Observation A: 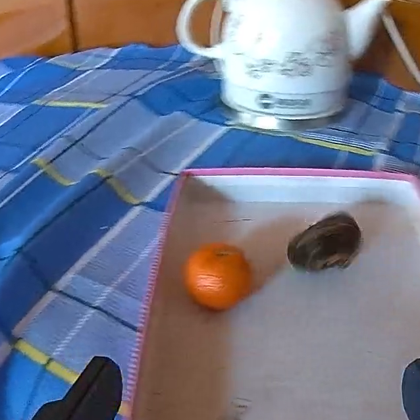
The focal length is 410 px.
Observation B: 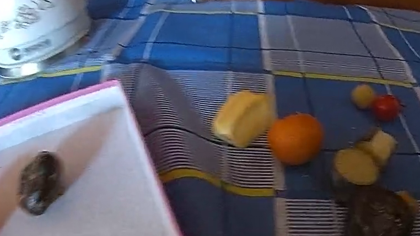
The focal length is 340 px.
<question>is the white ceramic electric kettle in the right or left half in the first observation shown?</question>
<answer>right</answer>
